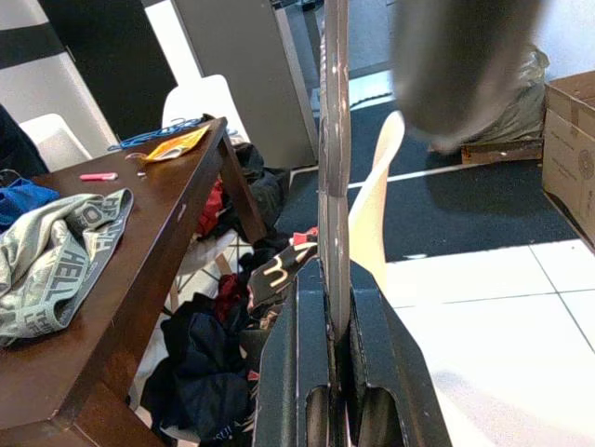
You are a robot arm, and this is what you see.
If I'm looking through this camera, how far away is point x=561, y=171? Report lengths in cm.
125.4 cm
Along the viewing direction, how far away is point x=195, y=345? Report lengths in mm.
545 mm
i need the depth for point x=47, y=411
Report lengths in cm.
26.0 cm
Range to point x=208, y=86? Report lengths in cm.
121.8 cm
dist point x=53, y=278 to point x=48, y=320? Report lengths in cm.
7.0 cm
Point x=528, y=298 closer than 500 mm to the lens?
no
